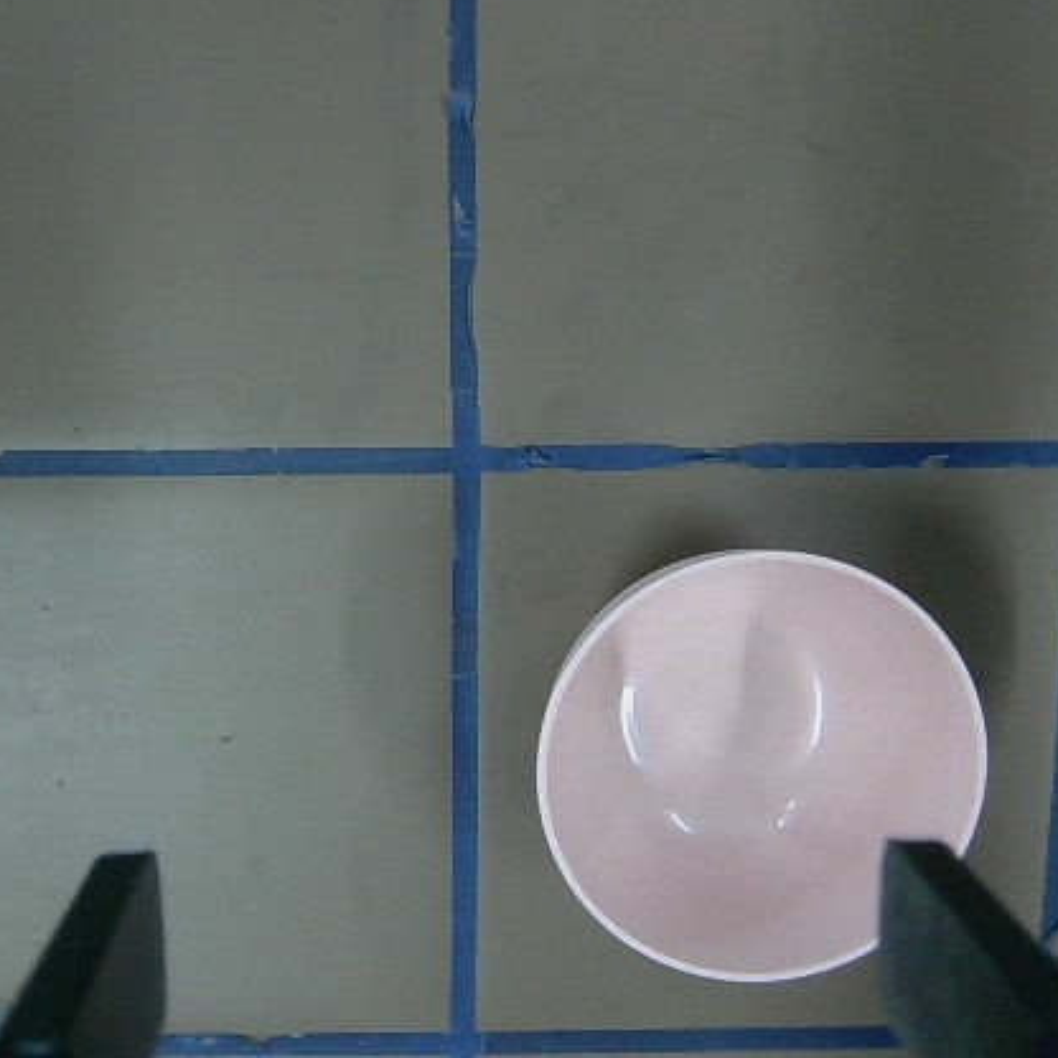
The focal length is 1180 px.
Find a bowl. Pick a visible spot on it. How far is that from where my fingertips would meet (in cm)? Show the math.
Where the fingertips would meet: pixel (514, 881), depth ≈ 16.0 cm
Bowl: pixel (766, 759), depth ≈ 45.6 cm
Ahead = object depth − fingertip depth = 45.6 − 16.0 = 29.6 cm
Right of the fingertips ≈ 11.8 cm
Down from the fingertips ≈ 6.4 cm
Total distance = √(ahead² + right² + down²) = √(29.6² + 11.8² + 6.4²) = 32.5 cm
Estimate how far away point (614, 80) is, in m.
0.424
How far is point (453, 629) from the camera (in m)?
0.452
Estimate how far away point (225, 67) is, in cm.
42.2
